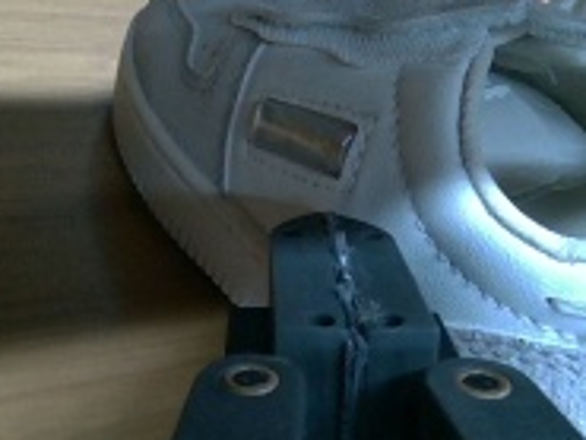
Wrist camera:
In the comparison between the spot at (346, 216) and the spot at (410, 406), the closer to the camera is the spot at (410, 406).
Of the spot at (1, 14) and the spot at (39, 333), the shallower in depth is the spot at (39, 333).
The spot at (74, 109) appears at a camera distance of 17cm.
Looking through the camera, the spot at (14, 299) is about 12cm away.
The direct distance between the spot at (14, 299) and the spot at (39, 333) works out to 1cm.
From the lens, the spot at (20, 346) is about 12cm away.
